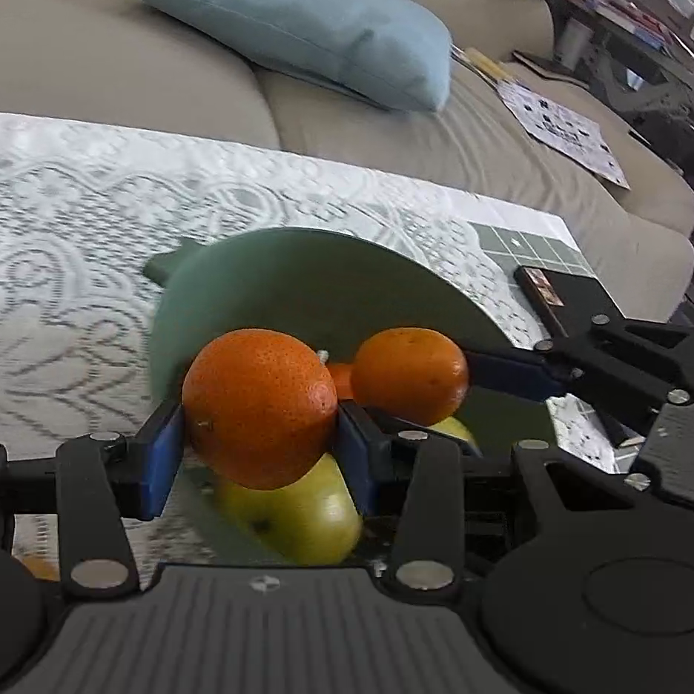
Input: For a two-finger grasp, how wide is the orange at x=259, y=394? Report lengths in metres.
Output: 0.04 m.
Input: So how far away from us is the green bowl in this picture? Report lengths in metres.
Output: 0.31 m.
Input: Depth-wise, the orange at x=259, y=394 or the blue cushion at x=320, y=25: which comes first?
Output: The orange.
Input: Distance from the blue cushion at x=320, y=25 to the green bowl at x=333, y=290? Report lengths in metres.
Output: 0.46 m.
